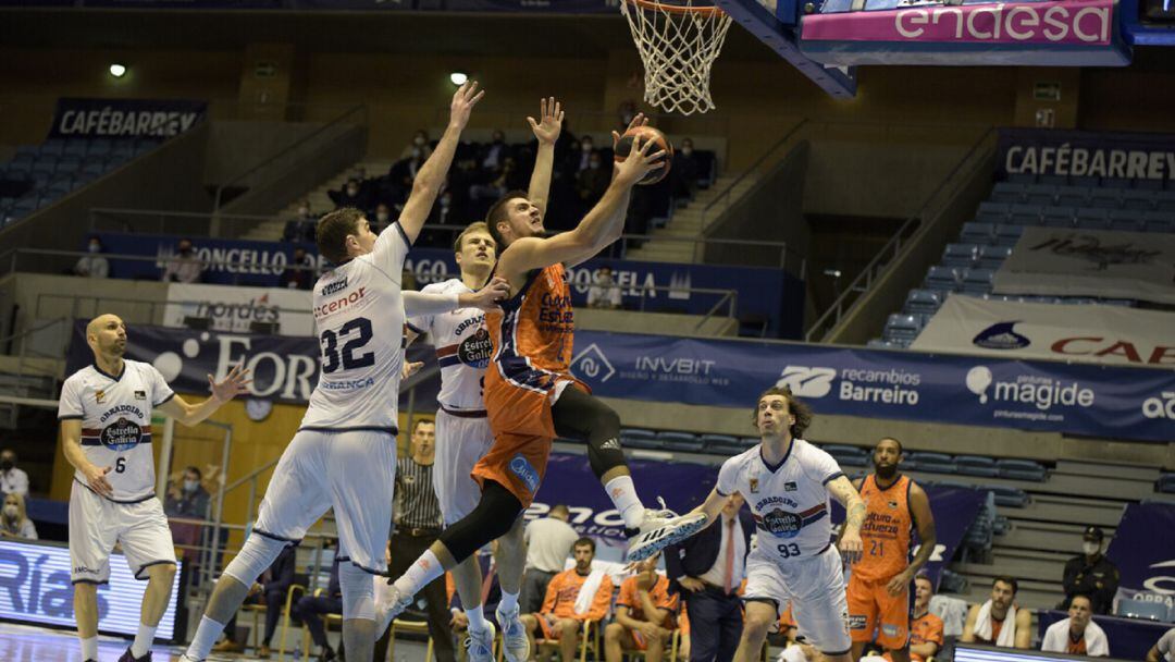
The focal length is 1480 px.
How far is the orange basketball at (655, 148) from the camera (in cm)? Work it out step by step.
Edge pixels: (624, 131), (667, 175)
Real size ≈ 30.3 cm
Size in the image = √((667 - 624)² + (175 - 131)²) = 62 px
Depth = focal length × real size / size in the image = 1480 × 30.3 / 62 = 723.3 cm
